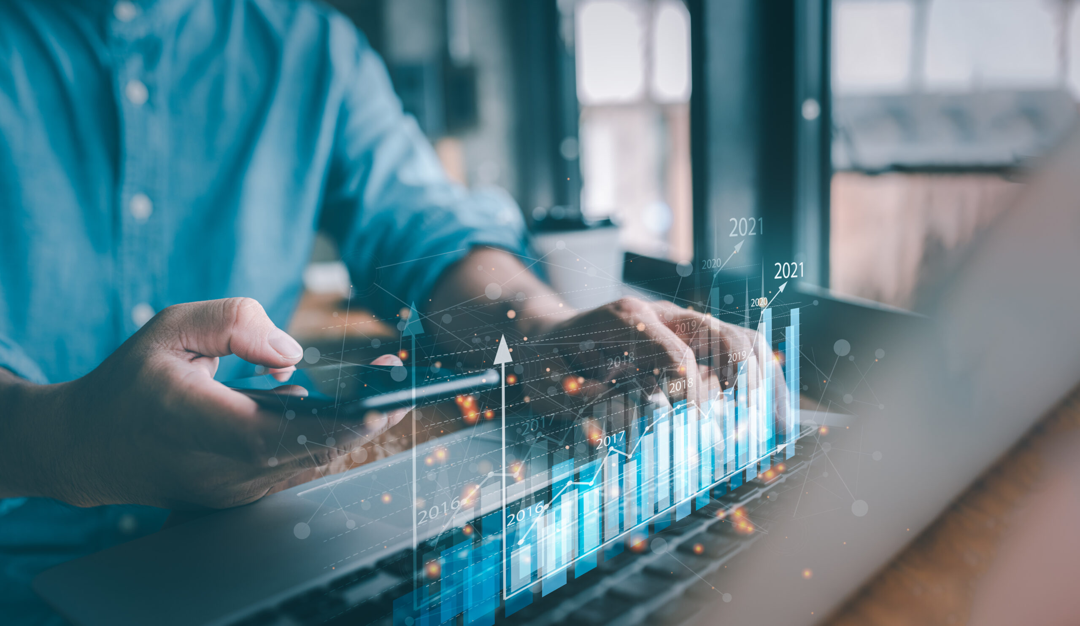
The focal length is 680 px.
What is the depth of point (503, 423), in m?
0.350
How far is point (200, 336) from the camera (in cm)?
30.1
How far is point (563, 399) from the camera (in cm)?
37.3
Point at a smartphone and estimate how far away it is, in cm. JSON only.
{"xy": [361, 388], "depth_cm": 30.1}
